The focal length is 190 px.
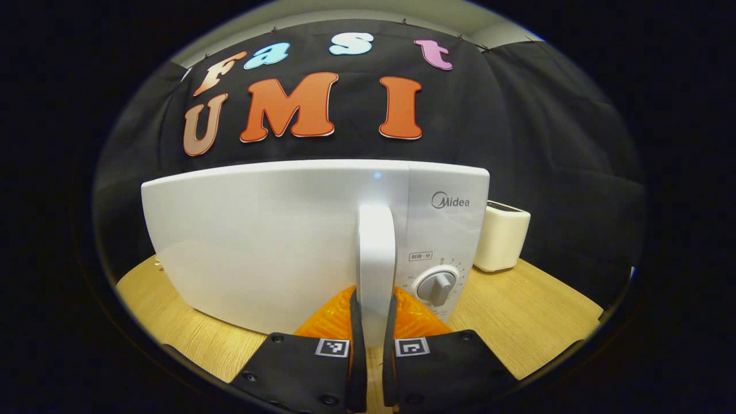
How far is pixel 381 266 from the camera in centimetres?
10.6

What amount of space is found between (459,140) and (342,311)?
738mm

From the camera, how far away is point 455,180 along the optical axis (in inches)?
4.86

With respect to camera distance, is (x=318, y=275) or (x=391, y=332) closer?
(x=391, y=332)

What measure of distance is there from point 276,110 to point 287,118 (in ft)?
0.221

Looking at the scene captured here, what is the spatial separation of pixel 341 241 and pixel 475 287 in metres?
0.338

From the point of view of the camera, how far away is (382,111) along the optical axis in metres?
0.562

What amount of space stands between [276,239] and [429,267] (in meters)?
0.124

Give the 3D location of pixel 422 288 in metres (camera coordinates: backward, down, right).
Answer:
(-0.141, 0.078, 0.048)

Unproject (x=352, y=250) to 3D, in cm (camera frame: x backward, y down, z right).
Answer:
(-13.0, 3.4, -1.1)

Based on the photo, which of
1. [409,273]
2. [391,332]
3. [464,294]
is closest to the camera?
[391,332]

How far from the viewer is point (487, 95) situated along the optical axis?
480 millimetres

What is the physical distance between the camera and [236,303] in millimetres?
142

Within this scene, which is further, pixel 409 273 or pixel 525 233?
pixel 525 233

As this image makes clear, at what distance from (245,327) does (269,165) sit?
0.780ft

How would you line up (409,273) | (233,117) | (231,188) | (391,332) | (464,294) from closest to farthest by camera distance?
1. (391,332)
2. (231,188)
3. (409,273)
4. (464,294)
5. (233,117)

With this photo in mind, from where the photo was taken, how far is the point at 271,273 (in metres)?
0.133

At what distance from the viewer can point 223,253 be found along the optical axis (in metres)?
0.125

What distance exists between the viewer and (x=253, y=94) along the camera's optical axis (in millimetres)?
483

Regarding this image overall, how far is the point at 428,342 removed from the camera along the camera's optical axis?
0.061 meters

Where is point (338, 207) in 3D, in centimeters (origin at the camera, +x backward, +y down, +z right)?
(-12.1, -0.1, -2.0)

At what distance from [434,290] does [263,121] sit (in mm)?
752

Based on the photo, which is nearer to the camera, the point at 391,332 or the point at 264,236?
the point at 391,332
